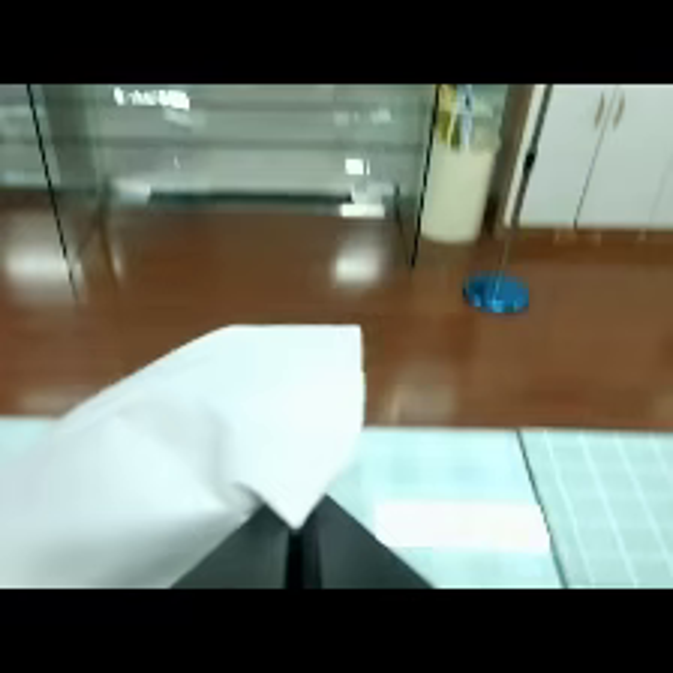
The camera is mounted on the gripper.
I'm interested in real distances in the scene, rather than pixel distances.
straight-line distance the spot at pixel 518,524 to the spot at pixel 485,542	52 millimetres.
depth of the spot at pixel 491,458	907 millimetres.
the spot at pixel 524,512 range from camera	839 millimetres.
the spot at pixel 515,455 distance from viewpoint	911 millimetres.
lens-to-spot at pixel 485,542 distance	805 millimetres.
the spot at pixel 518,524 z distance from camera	825 millimetres.
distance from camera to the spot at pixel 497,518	831 millimetres.
